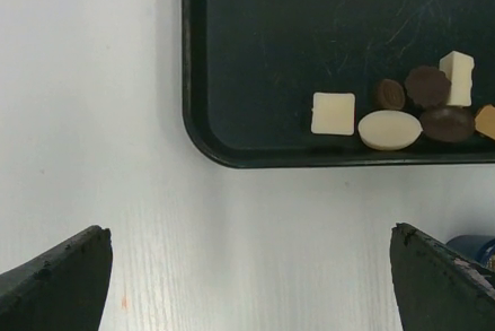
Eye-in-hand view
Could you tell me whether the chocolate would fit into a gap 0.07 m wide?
Yes
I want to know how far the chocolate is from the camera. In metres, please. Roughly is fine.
0.32
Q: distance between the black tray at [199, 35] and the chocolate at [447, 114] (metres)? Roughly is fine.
0.17
